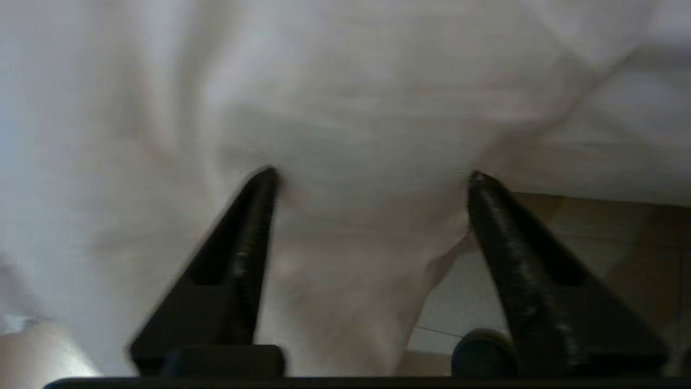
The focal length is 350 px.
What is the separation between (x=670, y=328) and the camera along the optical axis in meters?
0.535

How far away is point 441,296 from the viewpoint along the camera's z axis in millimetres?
663

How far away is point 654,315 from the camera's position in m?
0.542

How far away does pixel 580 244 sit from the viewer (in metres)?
0.578

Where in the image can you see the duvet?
[351, 108]

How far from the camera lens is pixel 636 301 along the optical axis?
1.809 feet
